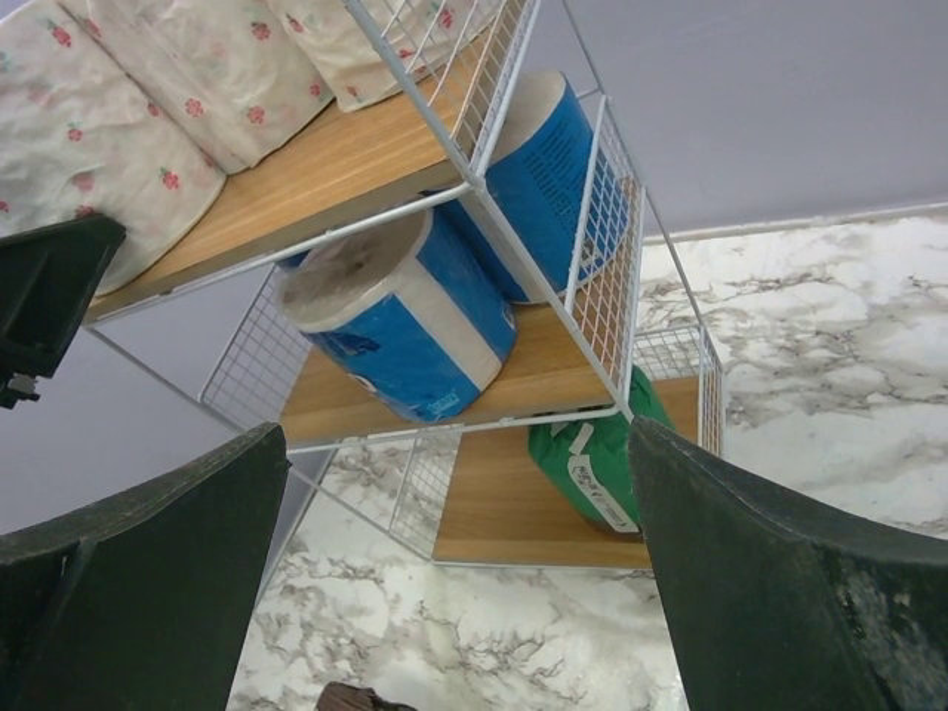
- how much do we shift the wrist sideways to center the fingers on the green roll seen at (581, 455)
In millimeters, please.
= right: 85
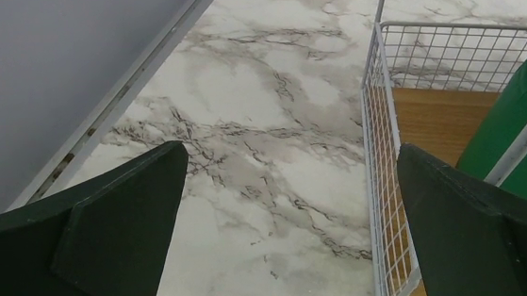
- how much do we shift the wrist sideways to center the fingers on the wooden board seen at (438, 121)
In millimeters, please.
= right: 125
